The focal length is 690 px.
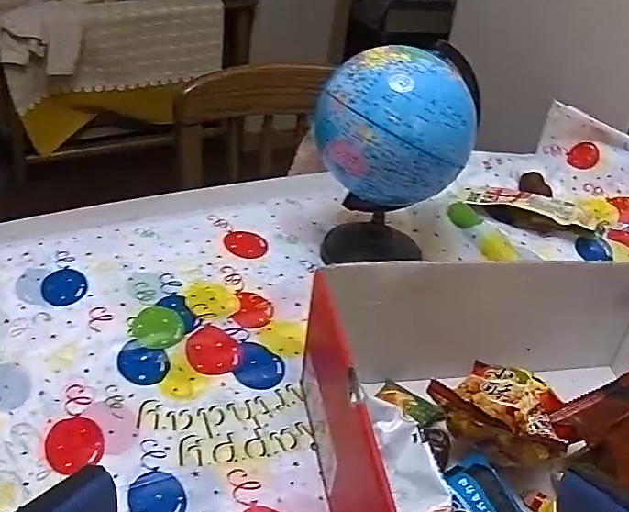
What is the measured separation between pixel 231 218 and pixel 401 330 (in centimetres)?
26.5

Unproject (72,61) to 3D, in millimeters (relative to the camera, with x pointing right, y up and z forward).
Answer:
(-703, 575, 1867)

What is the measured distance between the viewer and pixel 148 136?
2204mm

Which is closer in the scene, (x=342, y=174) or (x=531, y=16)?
(x=342, y=174)

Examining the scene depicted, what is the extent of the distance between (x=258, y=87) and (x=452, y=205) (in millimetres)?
413

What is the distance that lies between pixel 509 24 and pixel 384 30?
236.9 centimetres

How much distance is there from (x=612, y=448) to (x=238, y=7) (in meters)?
1.974

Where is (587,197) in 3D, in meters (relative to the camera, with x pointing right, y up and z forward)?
(0.328, 0.074, 0.784)

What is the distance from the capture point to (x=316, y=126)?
0.582 metres

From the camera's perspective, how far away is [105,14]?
1885 millimetres

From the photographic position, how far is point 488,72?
127.6cm

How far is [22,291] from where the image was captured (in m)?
0.563

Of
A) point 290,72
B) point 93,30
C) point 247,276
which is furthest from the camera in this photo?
point 93,30

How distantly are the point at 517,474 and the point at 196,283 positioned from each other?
317 mm

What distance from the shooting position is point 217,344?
53.9 centimetres

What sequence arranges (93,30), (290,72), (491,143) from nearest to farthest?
(290,72)
(491,143)
(93,30)

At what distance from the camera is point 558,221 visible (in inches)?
27.95

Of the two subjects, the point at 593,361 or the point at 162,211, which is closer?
the point at 593,361

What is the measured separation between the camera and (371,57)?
0.551 meters

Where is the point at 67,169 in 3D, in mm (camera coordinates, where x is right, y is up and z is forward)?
(-837, 302, 2220)

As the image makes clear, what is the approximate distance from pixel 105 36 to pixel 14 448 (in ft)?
5.630

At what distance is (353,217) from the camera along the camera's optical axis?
72.2 centimetres

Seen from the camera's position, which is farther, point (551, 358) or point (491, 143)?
point (491, 143)
